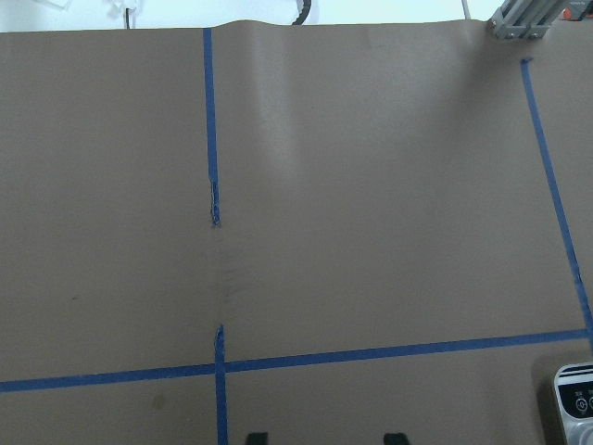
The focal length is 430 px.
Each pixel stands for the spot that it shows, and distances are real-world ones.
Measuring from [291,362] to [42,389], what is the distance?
0.796 ft

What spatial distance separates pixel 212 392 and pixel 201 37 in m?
0.41

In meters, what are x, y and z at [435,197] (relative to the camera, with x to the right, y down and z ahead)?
(0.160, -0.031, 0.497)

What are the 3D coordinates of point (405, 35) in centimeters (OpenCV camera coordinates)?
(13.9, -24.3, 55.3)

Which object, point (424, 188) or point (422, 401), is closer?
point (422, 401)

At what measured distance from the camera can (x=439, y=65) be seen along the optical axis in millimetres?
545

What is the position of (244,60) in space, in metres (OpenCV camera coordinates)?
(-0.064, -0.200, 0.525)

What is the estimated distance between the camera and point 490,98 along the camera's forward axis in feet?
1.76

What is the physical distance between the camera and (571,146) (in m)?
0.53

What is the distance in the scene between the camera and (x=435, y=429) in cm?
43.1

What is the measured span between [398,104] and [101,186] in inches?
14.11

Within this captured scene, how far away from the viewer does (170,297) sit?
1.465 feet

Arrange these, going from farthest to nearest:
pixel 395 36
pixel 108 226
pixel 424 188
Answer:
pixel 395 36 > pixel 424 188 > pixel 108 226

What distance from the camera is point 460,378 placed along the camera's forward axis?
1.464 ft

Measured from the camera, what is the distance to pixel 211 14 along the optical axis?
66.0 cm

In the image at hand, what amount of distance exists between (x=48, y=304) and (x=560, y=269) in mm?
552

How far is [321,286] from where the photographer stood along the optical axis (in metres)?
0.46

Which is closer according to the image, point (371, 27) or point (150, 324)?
point (150, 324)

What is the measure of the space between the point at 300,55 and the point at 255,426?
0.42 meters

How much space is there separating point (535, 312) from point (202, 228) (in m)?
0.37

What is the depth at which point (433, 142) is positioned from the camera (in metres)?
0.52

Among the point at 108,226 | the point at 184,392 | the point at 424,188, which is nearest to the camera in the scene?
the point at 184,392

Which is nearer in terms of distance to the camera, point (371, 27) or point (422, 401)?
point (422, 401)
